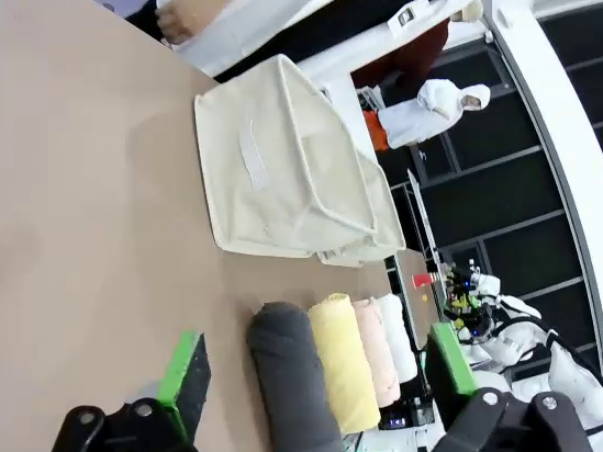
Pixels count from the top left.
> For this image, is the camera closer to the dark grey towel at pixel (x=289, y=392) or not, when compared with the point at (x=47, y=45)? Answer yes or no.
no
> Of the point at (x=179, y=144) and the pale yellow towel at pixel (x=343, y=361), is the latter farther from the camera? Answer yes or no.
yes
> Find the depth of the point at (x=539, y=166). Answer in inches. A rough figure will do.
162 inches
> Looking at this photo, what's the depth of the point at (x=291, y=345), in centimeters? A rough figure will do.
43 centimeters
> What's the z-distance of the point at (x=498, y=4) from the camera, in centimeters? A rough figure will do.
397 centimeters
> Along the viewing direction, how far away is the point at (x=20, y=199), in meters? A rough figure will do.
0.24 meters
